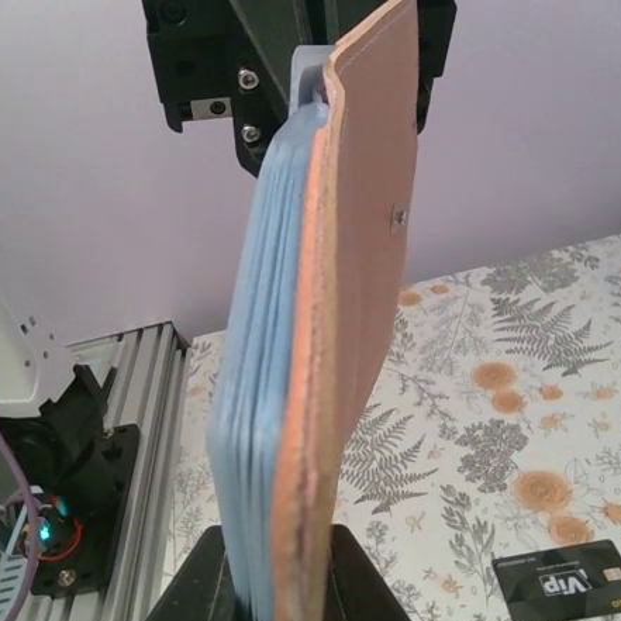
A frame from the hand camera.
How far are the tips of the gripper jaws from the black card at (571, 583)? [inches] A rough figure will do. 16
